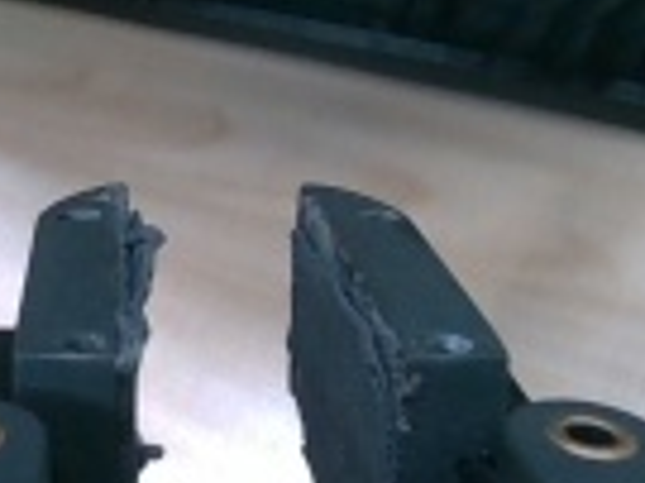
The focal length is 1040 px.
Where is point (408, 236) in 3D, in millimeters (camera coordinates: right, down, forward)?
(7, 0, 97)

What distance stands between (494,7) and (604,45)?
2.5 cm

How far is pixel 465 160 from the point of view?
0.770ft

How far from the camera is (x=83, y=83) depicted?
0.857 ft

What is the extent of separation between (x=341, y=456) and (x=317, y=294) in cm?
1.5

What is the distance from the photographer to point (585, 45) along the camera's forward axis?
23.0 cm

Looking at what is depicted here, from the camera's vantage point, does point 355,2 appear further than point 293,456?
Yes

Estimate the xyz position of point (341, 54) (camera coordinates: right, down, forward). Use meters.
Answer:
(0.004, -0.044, 0.247)

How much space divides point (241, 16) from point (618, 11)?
0.083m

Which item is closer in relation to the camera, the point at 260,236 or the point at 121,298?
the point at 121,298

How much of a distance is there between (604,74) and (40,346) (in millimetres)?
175

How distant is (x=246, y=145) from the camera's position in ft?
0.801

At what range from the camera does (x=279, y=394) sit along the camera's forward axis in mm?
214

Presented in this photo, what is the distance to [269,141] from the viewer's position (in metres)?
0.244

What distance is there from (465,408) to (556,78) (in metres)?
0.160

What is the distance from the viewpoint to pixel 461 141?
237 millimetres

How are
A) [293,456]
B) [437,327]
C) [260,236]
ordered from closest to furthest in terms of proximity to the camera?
1. [437,327]
2. [293,456]
3. [260,236]

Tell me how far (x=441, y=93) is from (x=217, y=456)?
3.81 inches

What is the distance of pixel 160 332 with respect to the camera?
0.734 feet

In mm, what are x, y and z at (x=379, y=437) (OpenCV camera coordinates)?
(4, 15, 82)

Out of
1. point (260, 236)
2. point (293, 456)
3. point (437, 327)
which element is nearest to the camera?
point (437, 327)

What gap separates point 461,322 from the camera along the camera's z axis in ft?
0.272
